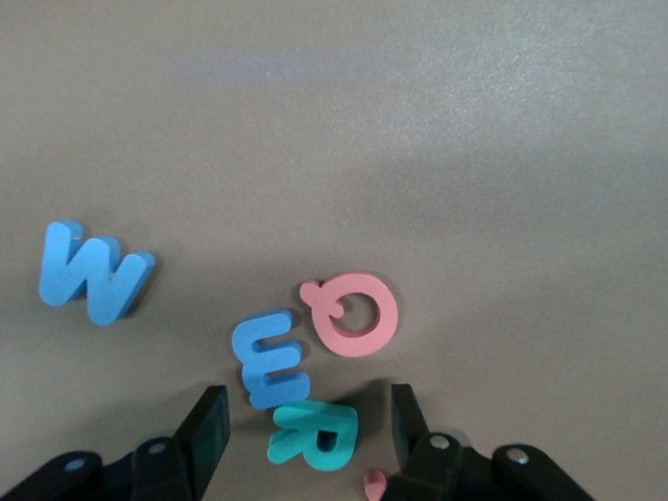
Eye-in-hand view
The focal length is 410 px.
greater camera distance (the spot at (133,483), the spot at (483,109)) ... The spot at (483,109)
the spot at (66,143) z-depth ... 151 mm
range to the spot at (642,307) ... 159 mm
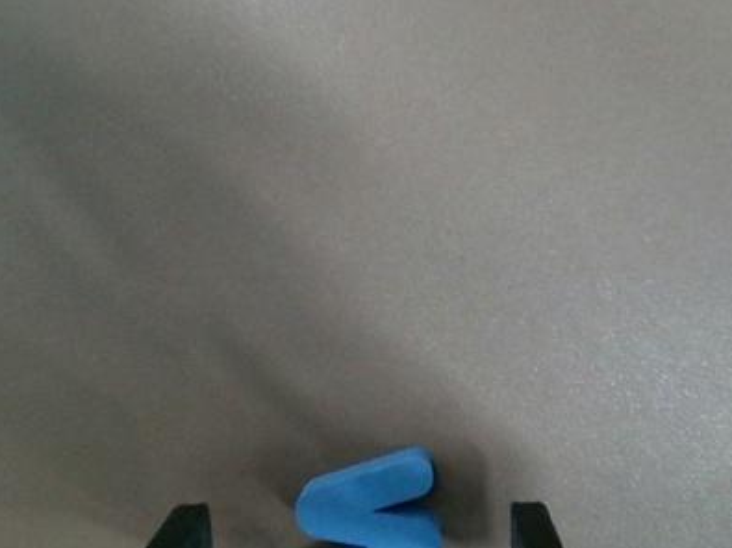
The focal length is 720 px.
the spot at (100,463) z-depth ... 170 mm
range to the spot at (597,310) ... 164 mm
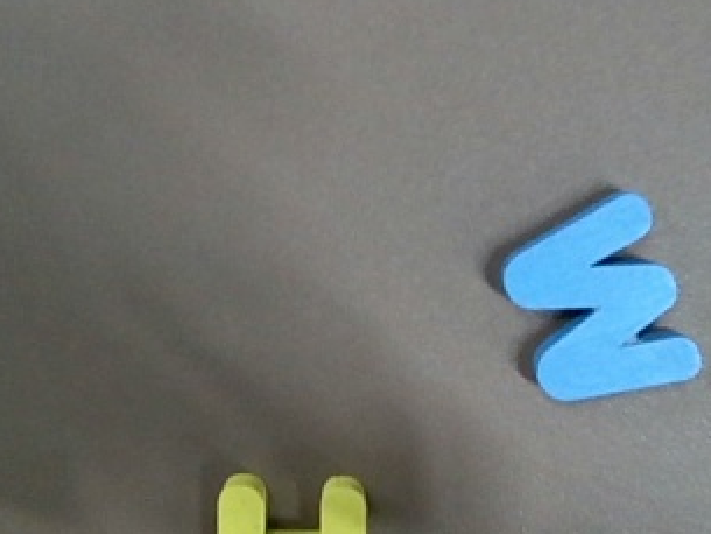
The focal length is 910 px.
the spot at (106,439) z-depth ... 189 mm
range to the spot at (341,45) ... 180 mm
